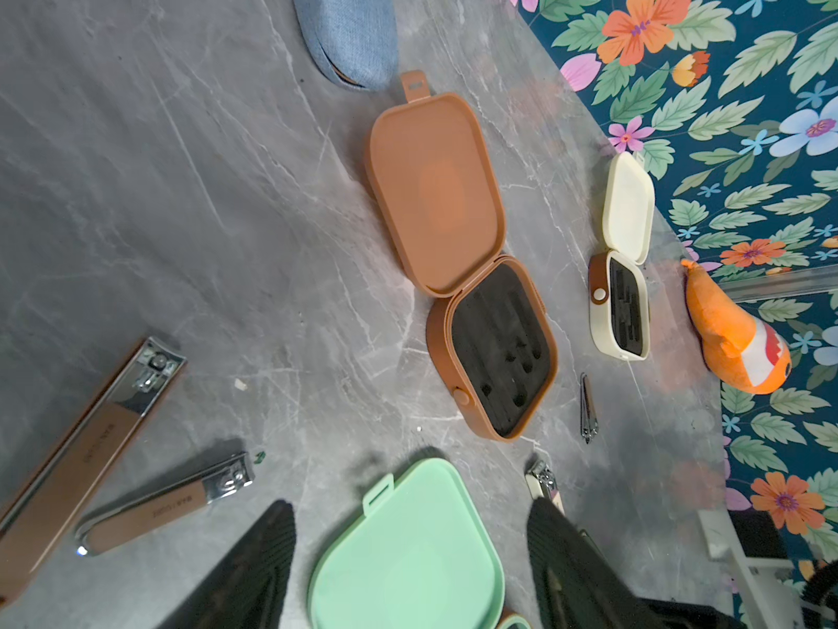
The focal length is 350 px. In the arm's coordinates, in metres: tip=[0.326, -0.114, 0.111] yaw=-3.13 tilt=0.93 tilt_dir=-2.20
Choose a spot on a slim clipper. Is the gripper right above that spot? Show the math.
Slim clipper: at (39, 525)
Going straight down, the gripper lands at: (291, 467)
Offset right in the picture ≈ -0.082 m
Offset up in the picture ≈ -0.008 m
Picture right, in the arm's axes = (cos(yaw), sin(yaw)) = (cos(-3.13), sin(-3.13)) = (-1.000, -0.012)
Picture up, in the arm's axes = (-sin(yaw), cos(yaw)) = (0.012, -1.000)
Move = offset right * picture right + offset up * picture up = -0.082 * (-1.000, -0.012) + (-0.008) * (0.012, -1.000) = (0.082, 0.009) m
New position = tip + move = (0.326, -0.114) + (0.082, 0.009) = (0.408, -0.105) m
Distance to move = sqrt(0.082^2 + 0.009^2) = 0.082 m
Lined up (within 0.02 m)? 0.082 >= 0.02, so no
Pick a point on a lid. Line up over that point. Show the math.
Lid: at (412, 568)
Going straight down, the gripper lands at: (291, 467)
Offset right in the picture ≈ 0.075 m
Offset up in the picture ≈ -0.059 m
Picture right, in the arm's axes = (cos(yaw), sin(yaw)) = (cos(-3.13), sin(-3.13)) = (-1.000, -0.012)
Picture up, in the arm's axes = (-sin(yaw), cos(yaw)) = (0.012, -1.000)
Move = offset right * picture right + offset up * picture up = 0.075 * (-1.000, -0.012) + (-0.059) * (0.012, -1.000) = (-0.076, 0.058) m
New position = tip + move = (0.326, -0.114) + (-0.076, 0.058) = (0.250, -0.056) m
Distance to move = sqrt((-0.076)^2 + 0.058^2) = 0.096 m
Already lined up (within 0.02 m)? 0.096 >= 0.02, so no
